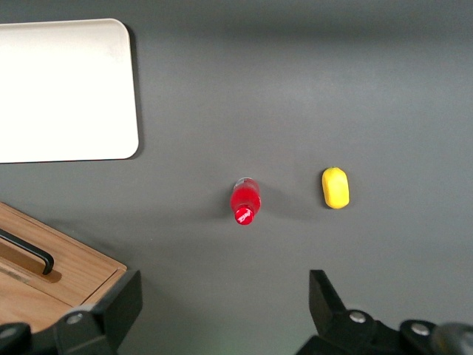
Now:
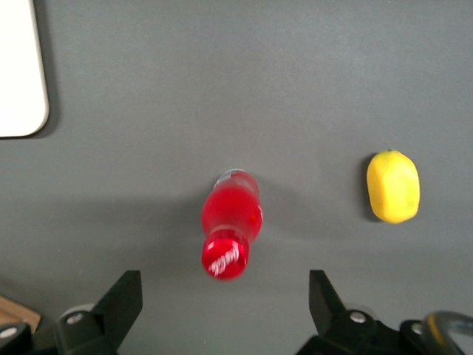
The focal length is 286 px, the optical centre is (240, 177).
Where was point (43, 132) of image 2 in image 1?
[135, 154]
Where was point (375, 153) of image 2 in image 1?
[325, 168]
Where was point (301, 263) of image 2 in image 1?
[285, 234]
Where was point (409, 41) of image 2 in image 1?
[344, 105]
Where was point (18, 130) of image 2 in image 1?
[121, 155]
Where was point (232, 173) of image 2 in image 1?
[244, 180]
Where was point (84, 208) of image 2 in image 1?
[156, 200]
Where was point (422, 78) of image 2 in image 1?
[353, 125]
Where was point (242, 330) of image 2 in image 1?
[250, 275]
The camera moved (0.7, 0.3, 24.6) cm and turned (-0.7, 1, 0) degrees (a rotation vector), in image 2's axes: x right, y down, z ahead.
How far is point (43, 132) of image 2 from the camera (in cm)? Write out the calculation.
In image 1: (135, 154)
Lens distortion: small
With the camera's turn undone = (135, 154) rotated by (0.7, -1, 0) degrees = (129, 150)
Parallax in x = 129 - 43 = 86 px
Pixels from centre = 129 - 240 = -111 px
Depth = (focal length * move right - pixels from centre * move ahead) / parallax = (286 * 0.7 - (-111) * 24.6) / 86 = (200.2 - (-2730.6)) / 86 = 2930.8 / 86 = 34.1 cm
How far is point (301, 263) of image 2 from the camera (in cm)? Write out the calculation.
In image 1: (285, 234)
Lens distortion: small
With the camera's turn undone = (285, 234) rotated by (0.7, -1, 0) degrees = (280, 230)
Parallax in y = 230 - 263 = -33 px
Pixels from centre = 230 - 177 = 53 px
Depth = (focal length * move down - pixels from centre * move ahead) / parallax = (286 * 0.3 - 53 * 24.6) / (-33) = (85.8 - 1303.8) / (-33) = -1218 / (-33) = 36.9 cm
